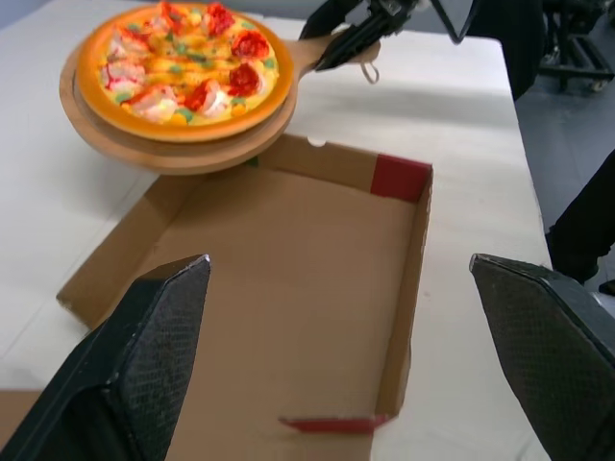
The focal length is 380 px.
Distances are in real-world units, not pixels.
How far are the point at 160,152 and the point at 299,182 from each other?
140 millimetres

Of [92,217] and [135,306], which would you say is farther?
[92,217]

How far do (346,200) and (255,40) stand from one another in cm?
15.7

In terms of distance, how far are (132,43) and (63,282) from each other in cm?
19.5

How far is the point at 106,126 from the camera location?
0.27 metres

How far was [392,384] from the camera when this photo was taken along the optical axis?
0.738 feet

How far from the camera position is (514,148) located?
0.42 metres

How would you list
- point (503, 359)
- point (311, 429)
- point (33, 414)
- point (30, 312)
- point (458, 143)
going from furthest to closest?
1. point (458, 143)
2. point (30, 312)
3. point (311, 429)
4. point (503, 359)
5. point (33, 414)

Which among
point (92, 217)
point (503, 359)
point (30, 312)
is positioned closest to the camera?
point (503, 359)

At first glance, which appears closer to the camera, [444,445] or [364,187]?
[444,445]

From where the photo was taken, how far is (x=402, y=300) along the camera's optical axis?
28.0 cm

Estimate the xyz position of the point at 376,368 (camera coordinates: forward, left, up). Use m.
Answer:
(0.256, -0.047, -0.092)

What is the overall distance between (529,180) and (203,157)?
327 mm

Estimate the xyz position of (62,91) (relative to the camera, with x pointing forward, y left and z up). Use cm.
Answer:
(29.0, 18.8, 10.8)

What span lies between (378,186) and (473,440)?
0.21 m

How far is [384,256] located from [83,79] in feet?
0.88

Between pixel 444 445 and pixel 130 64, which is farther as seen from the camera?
pixel 130 64

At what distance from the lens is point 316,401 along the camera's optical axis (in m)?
0.24

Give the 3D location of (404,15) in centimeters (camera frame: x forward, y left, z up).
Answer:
(32.2, -8.3, 18.5)

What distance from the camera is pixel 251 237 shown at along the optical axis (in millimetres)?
321

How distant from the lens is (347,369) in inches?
10.08

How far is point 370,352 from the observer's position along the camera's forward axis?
0.26m

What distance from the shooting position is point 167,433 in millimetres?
71
